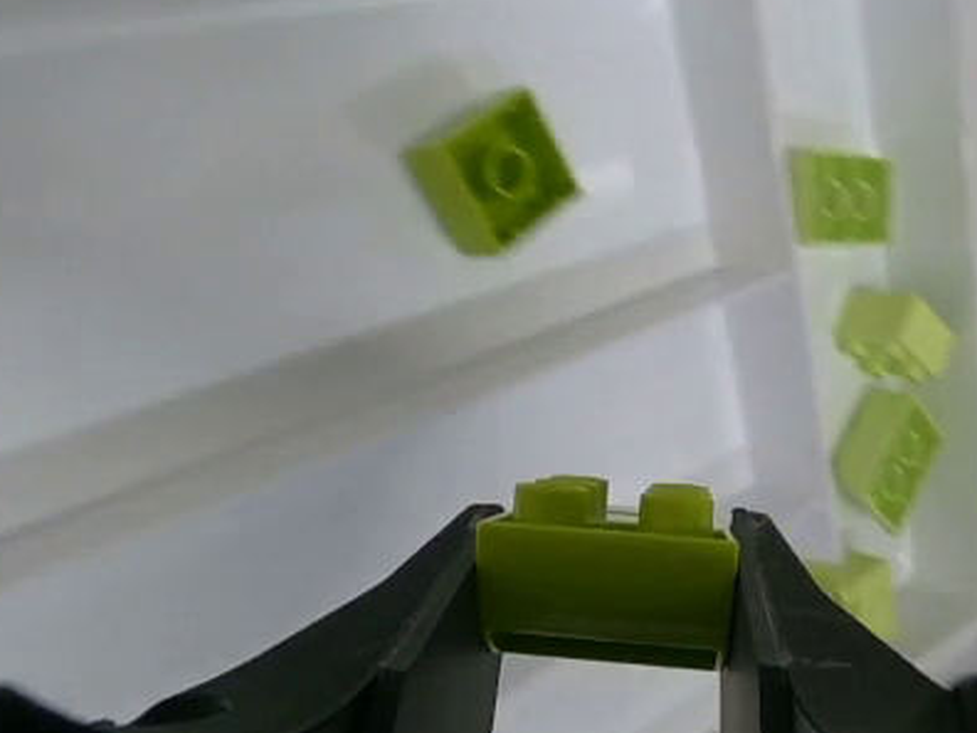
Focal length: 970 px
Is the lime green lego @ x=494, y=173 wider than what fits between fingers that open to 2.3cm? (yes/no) yes
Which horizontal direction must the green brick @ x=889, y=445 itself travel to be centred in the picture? left
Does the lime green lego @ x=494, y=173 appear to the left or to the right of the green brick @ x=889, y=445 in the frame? left
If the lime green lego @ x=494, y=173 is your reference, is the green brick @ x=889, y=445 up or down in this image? down
